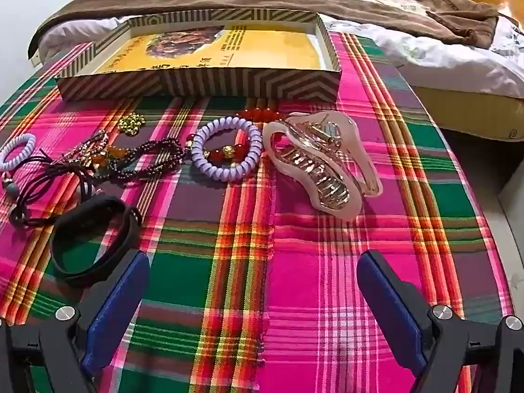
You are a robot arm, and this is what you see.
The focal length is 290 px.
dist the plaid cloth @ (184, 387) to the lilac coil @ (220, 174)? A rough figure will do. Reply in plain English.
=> Around 5 inches.
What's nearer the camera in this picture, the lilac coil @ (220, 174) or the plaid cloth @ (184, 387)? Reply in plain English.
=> The plaid cloth, by the look of it.
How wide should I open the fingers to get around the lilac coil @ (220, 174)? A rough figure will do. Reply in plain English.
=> Probably around 2 inches.
